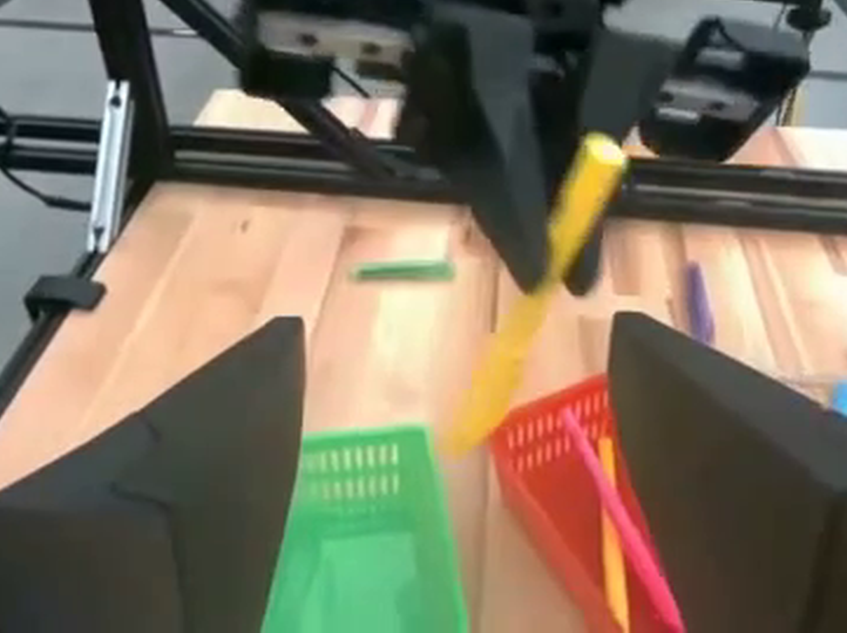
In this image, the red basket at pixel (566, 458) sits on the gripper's right.
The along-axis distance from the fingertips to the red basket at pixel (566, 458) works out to 302mm.
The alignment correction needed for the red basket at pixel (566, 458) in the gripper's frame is 102mm to the right and 258mm down.
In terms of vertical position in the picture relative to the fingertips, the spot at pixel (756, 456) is further down.
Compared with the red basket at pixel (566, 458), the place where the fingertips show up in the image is higher.
